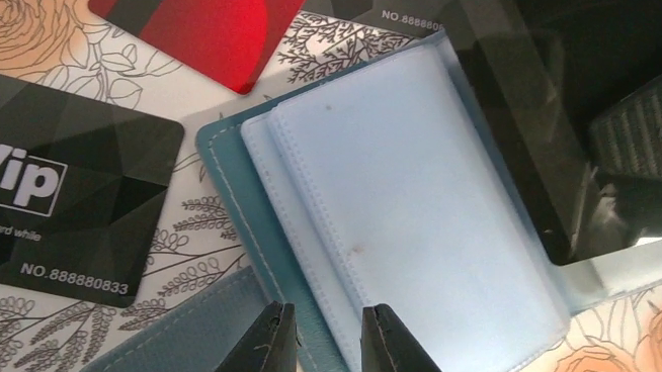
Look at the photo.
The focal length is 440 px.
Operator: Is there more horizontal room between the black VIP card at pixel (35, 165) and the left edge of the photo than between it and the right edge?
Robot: no
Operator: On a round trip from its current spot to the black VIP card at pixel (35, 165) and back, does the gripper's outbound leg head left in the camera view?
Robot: yes
